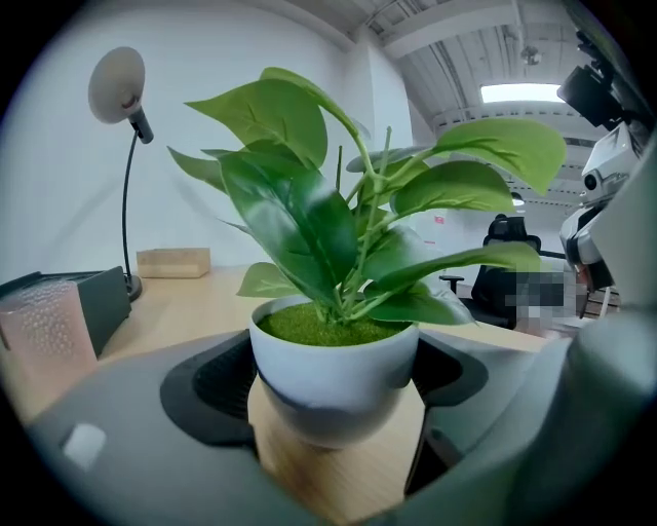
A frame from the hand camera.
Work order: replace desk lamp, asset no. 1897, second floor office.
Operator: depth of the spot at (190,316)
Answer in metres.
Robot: 0.186
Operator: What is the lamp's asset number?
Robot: Asset no. 1897.
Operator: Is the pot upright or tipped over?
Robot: The pot is upright.
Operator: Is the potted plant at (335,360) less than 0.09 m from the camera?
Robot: yes
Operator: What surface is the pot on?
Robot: A light wooden tabletop.
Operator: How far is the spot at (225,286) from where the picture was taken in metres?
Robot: 0.337
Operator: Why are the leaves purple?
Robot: They aren't purple; they're green.
